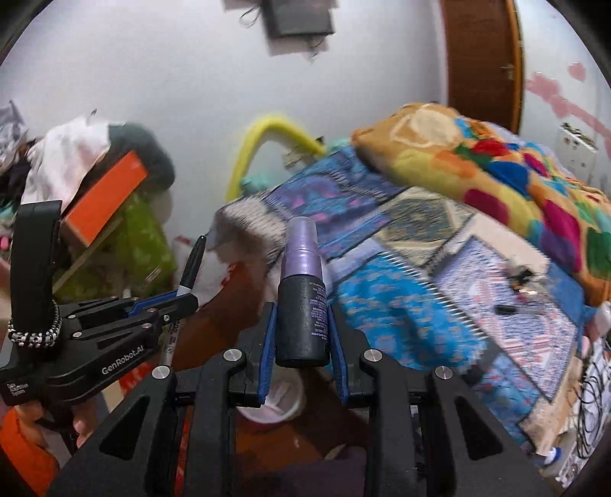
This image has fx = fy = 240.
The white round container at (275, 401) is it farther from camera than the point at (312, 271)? yep
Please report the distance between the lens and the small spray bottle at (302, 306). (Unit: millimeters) around 111 mm
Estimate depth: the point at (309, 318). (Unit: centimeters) around 10.8 cm
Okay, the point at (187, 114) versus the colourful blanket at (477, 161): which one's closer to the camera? the colourful blanket at (477, 161)
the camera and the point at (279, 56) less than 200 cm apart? yep
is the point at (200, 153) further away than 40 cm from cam yep
